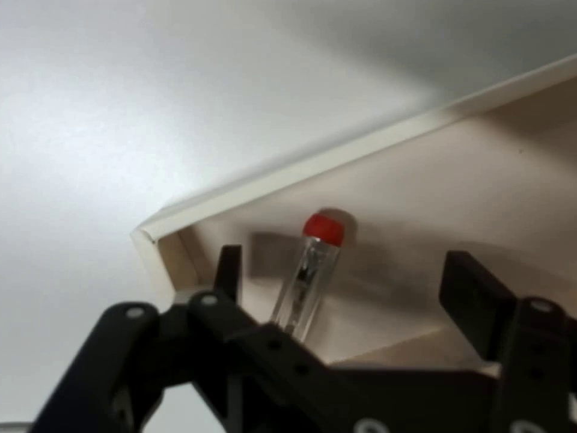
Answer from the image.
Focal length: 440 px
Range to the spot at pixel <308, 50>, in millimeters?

166 mm.

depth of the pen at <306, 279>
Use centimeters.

17.7 cm.

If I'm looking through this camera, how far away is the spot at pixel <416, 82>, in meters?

0.170 m.

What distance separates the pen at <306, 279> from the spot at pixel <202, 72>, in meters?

0.091 m.

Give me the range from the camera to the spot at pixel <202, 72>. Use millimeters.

167 mm.

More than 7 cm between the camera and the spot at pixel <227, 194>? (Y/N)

Y.

